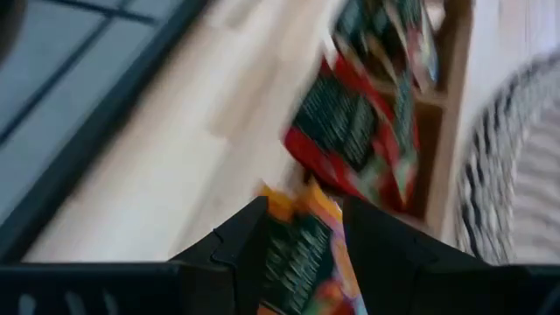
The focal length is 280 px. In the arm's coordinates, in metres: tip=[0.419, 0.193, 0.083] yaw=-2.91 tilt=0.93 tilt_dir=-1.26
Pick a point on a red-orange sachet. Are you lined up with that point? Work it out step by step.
Red-orange sachet: at (301, 254)
Spot straight below the gripper: (309, 228)
Offset right in the image ≈ -0.003 m
Offset up in the image ≈ -0.010 m
Image right, in the arm's axes = (cos(yaw), sin(yaw)) = (cos(-2.91), sin(-2.91)) = (-0.973, -0.230)
Image up, in the arm's axes = (-sin(yaw), cos(yaw)) = (0.230, -0.973)
Move = offset right · image right + offset up · image up = -0.003 · (-0.973, -0.230) + (-0.010) · (0.230, -0.973) = (0.001, 0.010) m
Goal = tip + move = (0.419, 0.193) + (0.001, 0.010) = (0.420, 0.203) m
Length of the move = √(0.001² + 0.010²) = 0.010 m
Lined up (within 0.02 m)? 0.010 < 0.02, so yes
